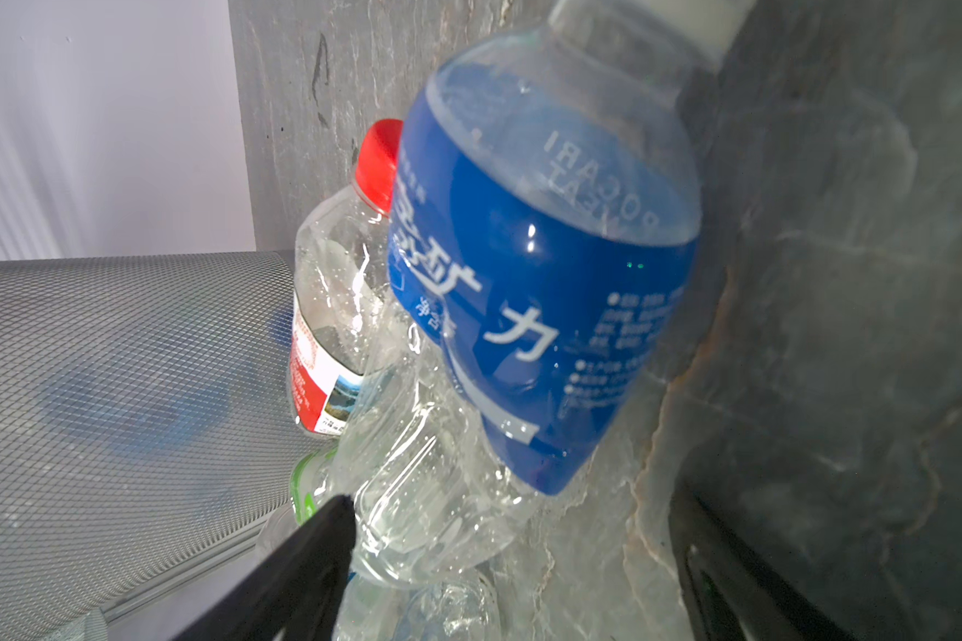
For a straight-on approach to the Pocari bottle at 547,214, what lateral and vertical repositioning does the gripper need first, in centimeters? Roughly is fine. right: 1 and up: 7
